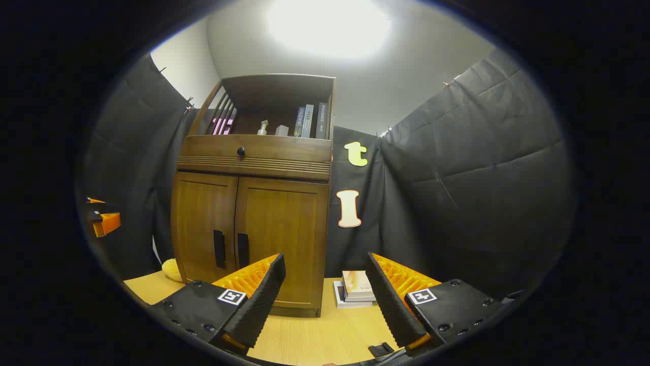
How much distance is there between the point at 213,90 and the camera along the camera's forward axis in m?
0.50

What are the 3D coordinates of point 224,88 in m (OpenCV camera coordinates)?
(-0.561, -0.611, 0.610)

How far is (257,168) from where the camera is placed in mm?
462

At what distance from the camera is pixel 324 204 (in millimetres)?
473

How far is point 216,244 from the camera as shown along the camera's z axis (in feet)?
1.22

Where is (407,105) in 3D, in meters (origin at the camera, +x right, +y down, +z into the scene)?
(0.844, -0.959, 1.373)

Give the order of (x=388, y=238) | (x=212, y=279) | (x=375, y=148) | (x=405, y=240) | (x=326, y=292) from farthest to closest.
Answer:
(x=375, y=148), (x=388, y=238), (x=405, y=240), (x=326, y=292), (x=212, y=279)

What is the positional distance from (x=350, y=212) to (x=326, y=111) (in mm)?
853

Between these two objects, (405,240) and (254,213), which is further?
(405,240)

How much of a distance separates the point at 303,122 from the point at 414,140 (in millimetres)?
769

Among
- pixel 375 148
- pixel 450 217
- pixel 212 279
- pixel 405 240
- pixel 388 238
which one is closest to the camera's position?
pixel 212 279

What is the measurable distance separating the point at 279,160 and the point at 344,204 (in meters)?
0.86

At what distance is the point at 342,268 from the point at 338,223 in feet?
1.35

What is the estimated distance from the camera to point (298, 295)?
0.43 meters

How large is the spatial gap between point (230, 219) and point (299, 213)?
21.9 centimetres

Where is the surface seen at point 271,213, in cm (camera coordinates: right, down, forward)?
(-16.0, 8.8, 45.0)

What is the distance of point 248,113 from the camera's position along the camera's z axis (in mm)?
841

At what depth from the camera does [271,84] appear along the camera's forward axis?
0.65 metres

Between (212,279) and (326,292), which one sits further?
(326,292)

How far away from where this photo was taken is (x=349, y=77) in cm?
121.1

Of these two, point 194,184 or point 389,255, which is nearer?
point 194,184

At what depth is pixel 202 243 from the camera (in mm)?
389

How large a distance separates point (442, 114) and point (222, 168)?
3.739 ft
